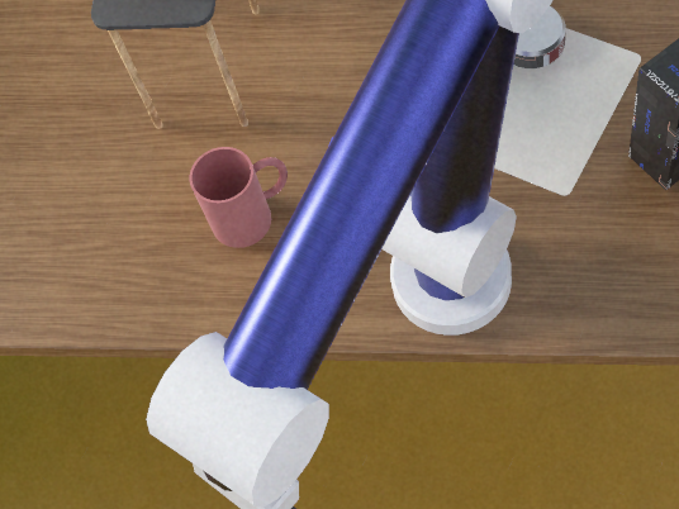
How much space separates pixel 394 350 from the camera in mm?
1455

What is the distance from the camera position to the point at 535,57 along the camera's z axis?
1574 mm

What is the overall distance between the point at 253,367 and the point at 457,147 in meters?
0.31

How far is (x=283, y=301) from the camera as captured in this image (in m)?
1.06

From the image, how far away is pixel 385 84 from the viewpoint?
3.483 ft

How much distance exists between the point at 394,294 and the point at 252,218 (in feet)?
0.62

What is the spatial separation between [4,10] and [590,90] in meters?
0.80

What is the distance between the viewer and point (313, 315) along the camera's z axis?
106.0 centimetres

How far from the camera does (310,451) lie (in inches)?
43.96

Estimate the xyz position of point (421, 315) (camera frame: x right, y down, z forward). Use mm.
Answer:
(92, 69, 1433)

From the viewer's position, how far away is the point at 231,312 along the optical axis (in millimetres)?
1506

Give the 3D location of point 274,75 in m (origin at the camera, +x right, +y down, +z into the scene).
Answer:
(-0.084, -0.231, 1.652)

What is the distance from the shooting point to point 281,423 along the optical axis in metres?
1.04

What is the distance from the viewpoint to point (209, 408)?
105.2cm

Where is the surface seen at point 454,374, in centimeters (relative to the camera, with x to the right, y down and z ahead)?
(20.8, 21.7, 230.6)
